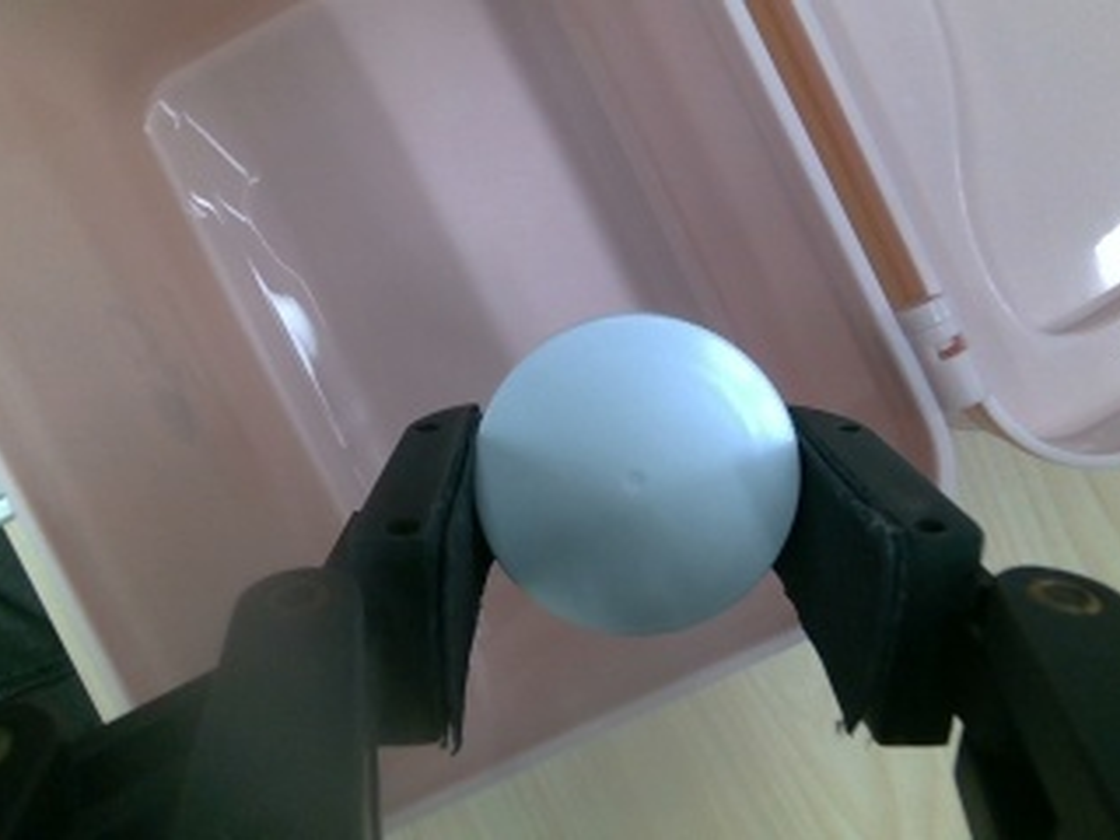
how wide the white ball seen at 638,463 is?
38mm

